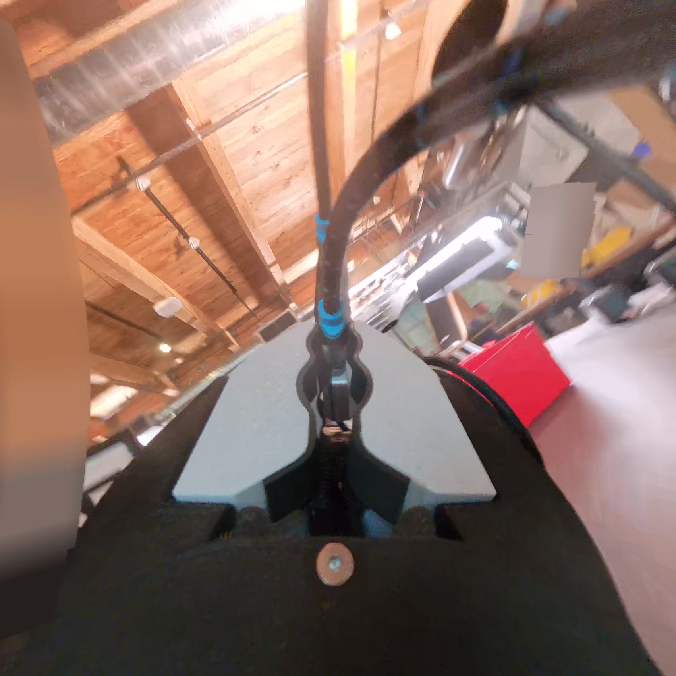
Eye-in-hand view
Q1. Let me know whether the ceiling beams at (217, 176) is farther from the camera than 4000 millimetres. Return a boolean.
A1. False

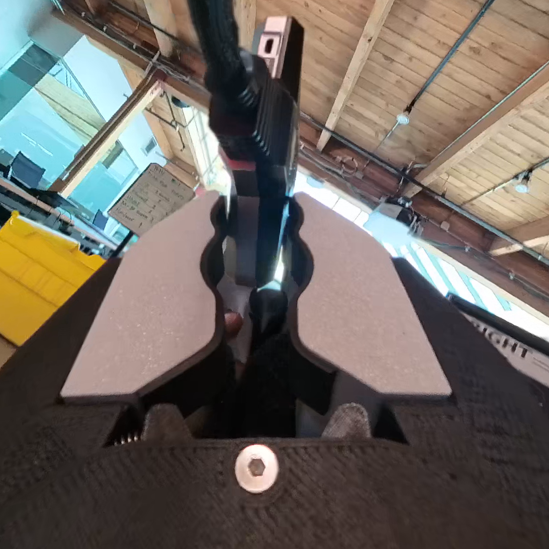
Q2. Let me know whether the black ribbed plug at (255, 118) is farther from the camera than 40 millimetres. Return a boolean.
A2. True

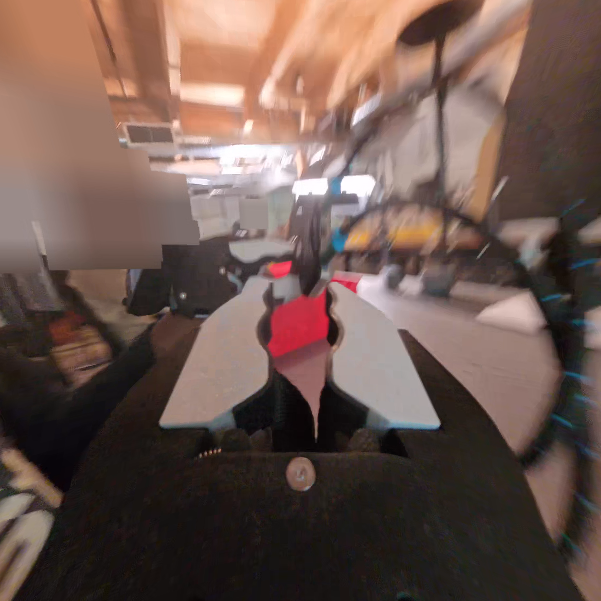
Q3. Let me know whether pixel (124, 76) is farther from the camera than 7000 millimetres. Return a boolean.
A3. False

